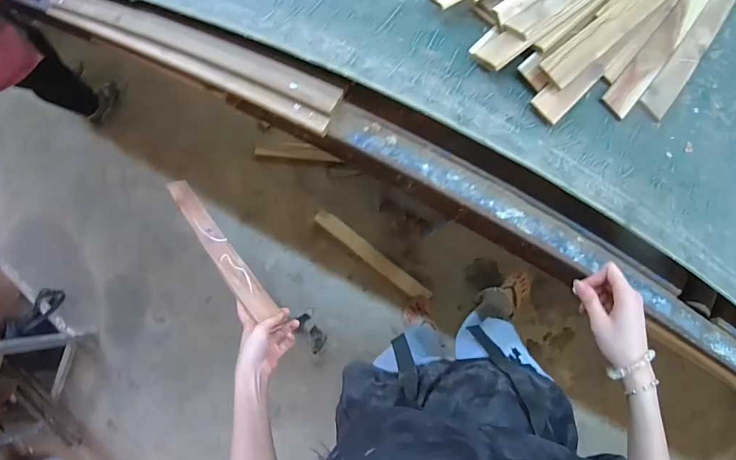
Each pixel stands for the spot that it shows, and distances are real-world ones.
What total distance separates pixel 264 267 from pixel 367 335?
38.3 centimetres

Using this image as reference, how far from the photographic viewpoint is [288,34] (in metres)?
0.58

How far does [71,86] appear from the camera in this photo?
4.077 ft

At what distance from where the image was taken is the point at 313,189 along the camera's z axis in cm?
134.8

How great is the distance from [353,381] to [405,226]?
2.742 feet

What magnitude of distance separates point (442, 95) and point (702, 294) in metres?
0.50

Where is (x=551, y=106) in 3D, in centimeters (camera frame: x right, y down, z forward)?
(24.6, -16.4, 53.7)

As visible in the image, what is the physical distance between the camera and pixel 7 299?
1.25 meters

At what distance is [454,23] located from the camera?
1.942ft

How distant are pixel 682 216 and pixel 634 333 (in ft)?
0.94

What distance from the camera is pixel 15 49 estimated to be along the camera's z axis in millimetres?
776

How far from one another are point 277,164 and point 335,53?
0.85m

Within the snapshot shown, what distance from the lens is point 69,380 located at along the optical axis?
4.404 feet

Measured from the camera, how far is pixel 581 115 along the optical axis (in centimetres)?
55.7

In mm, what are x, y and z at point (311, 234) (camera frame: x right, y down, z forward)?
(-174, 14, 1345)

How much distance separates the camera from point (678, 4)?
53.8cm

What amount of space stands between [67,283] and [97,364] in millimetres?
332

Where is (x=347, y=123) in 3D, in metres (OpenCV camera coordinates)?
(-0.028, -0.148, 0.605)
